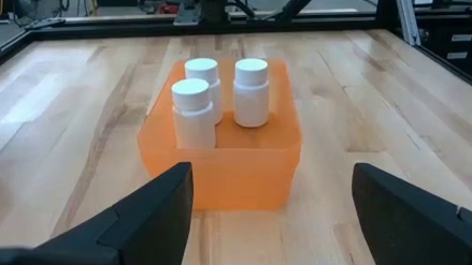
the bright orange rectangular plastic basket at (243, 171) lateral offset from jaws (cm) ... 1.0 left
axial distance tip to the cap at (251, 67) (cm) ... 27.1
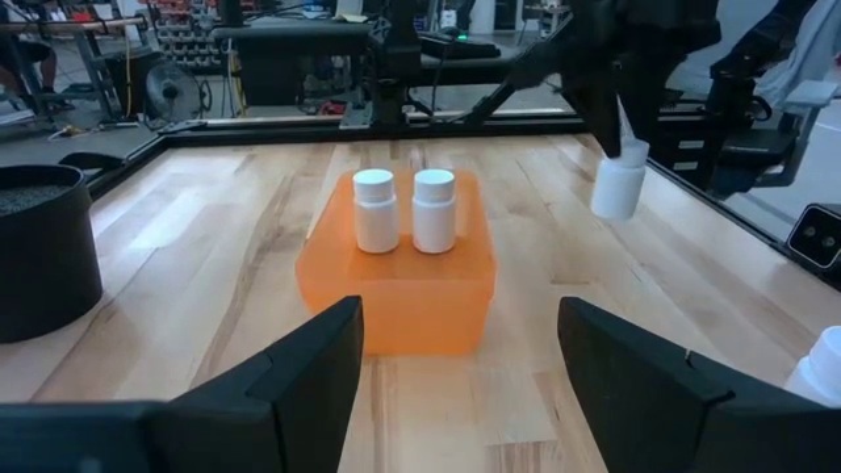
the cap at (434, 179) lateral offset from jaws (cm) ... 0.2 left
axial distance tip to the cap at (434, 179) (cm) ... 27.4
